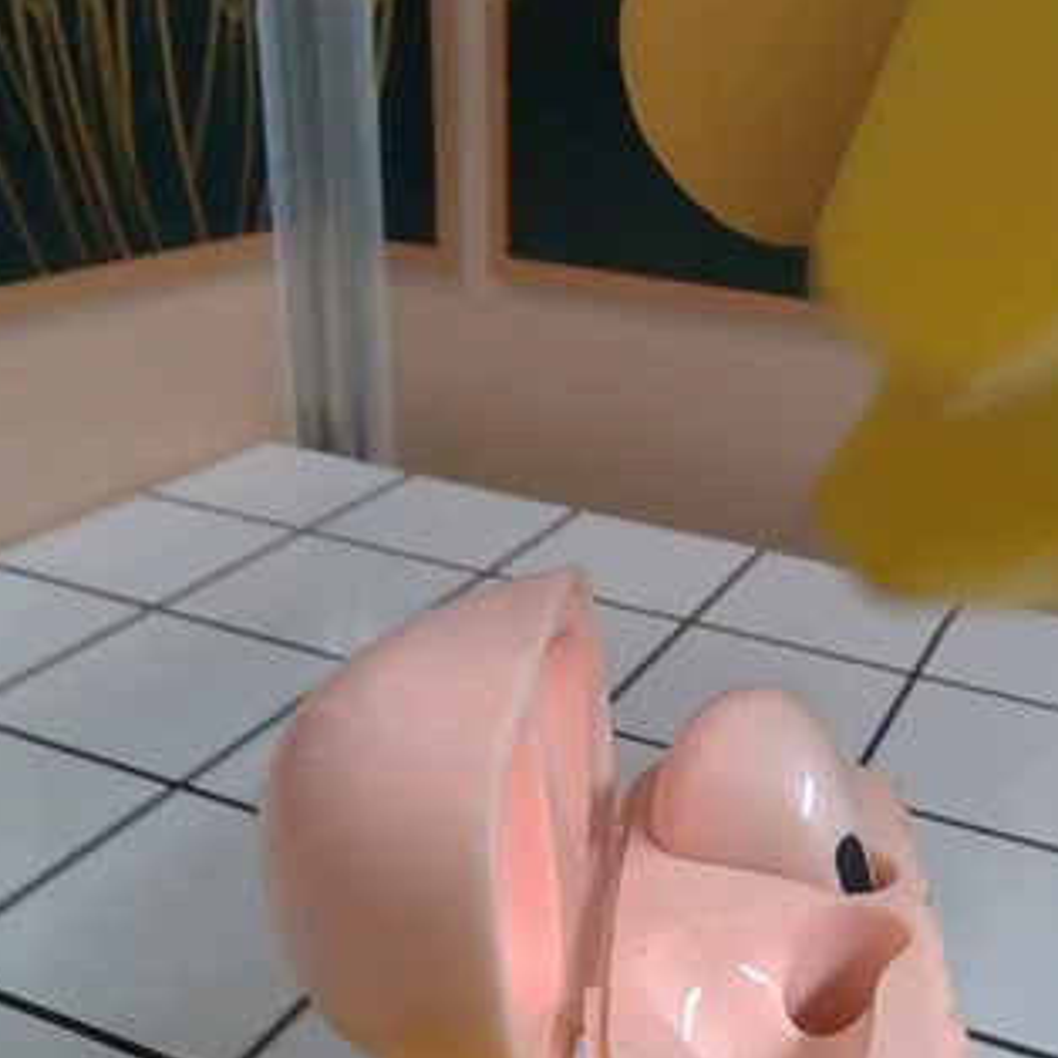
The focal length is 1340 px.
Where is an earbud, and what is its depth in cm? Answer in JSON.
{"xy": [753, 780], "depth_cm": 8.4}
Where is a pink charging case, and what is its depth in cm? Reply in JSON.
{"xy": [476, 918], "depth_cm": 6.0}
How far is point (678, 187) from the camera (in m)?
0.668
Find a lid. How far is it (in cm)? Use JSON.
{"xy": [439, 796], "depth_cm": 6.2}
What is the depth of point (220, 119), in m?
0.664
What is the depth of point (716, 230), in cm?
67.1
